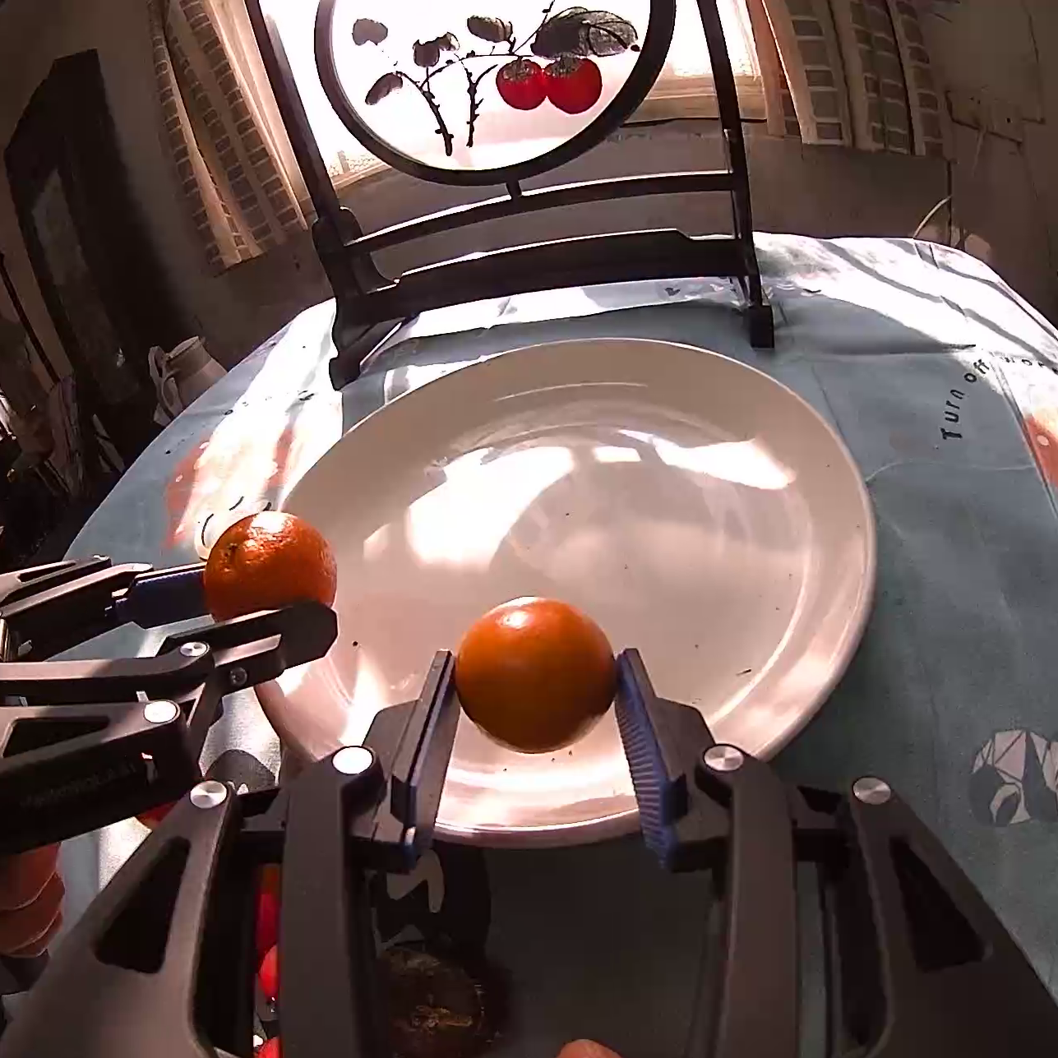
true width of the tangerine at 536,669: 1.3 inches
camera range to the tangerine at 536,669: 4.0 inches
the white oval plate at 659,487 depth: 8.7 inches
